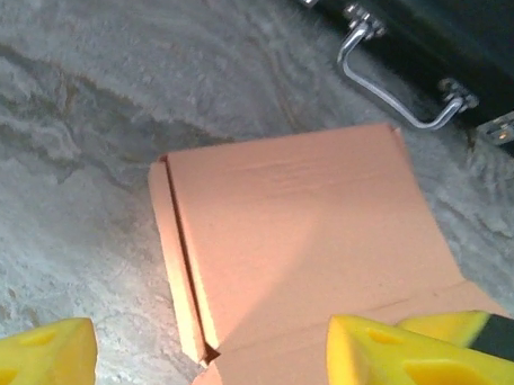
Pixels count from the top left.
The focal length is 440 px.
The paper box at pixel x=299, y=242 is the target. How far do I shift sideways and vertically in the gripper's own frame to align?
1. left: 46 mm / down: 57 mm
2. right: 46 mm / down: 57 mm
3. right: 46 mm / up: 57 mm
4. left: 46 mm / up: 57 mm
2. right: 46 mm / down: 57 mm
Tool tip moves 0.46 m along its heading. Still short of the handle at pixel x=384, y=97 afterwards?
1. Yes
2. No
2. No
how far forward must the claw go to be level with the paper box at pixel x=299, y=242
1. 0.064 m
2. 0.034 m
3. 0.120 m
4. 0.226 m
3. 0.120 m
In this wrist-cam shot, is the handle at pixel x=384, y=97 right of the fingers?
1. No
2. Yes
2. Yes
